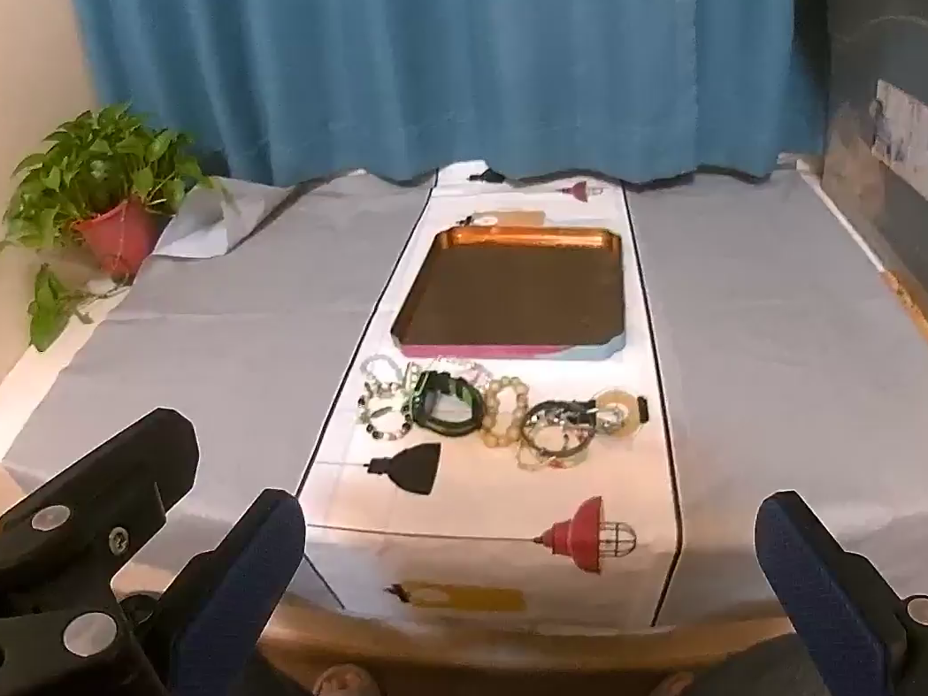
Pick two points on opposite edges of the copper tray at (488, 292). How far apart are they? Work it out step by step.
True size: about 26.0 cm
Opposite edges: (410, 290), (623, 290)
Size in pixels = 623 - 410 = 213 px
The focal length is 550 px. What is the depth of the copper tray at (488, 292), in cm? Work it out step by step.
Distance = focal length * true size / size in pixels = 550 * 26.0 / 213 = 67.1 cm
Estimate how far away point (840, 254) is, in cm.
66.6
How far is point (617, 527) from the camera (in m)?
0.400
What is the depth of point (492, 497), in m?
0.432
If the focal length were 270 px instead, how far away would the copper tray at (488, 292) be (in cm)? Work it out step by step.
Distance = focal length * true size / size in pixels = 270 * 26.0 / 213 = 33.0 cm
